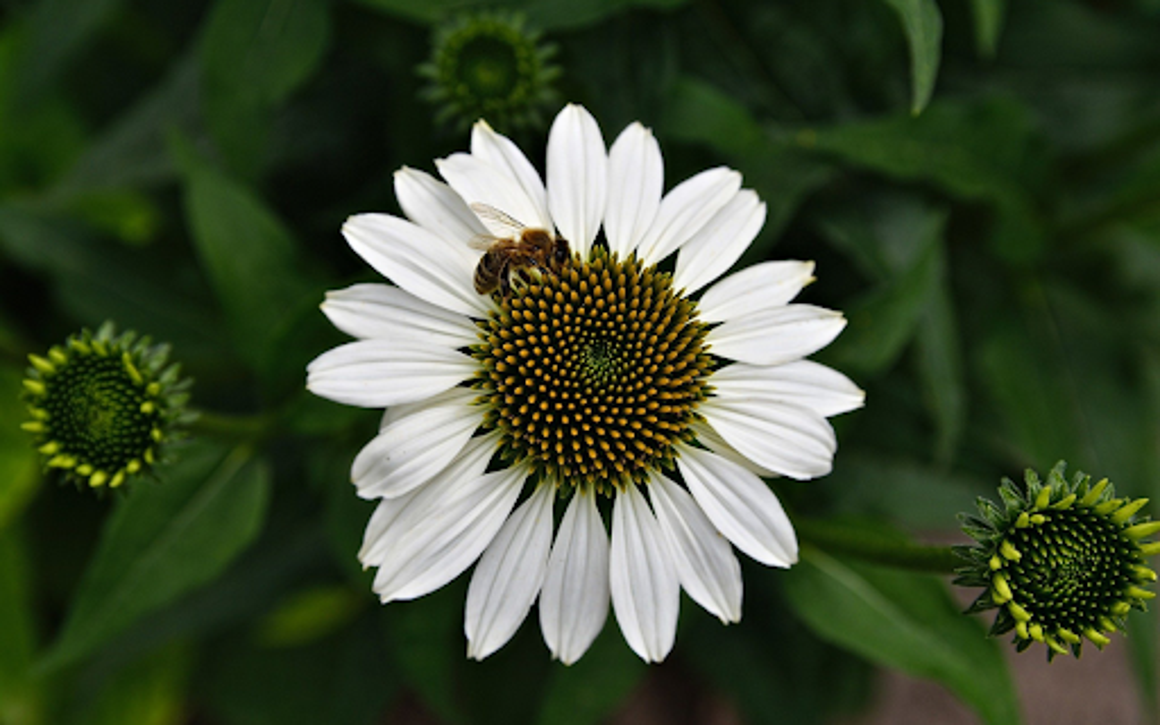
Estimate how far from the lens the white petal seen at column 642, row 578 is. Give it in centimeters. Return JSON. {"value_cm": 17.7}
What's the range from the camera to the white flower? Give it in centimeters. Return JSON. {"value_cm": 18.7}
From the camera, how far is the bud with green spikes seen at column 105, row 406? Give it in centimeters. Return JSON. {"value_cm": 18.4}
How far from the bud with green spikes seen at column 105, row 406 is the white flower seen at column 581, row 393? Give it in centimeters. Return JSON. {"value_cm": 6.6}
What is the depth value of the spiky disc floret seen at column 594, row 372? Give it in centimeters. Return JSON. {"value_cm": 18.8}
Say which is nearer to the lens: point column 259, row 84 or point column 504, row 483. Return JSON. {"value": "point column 504, row 483"}
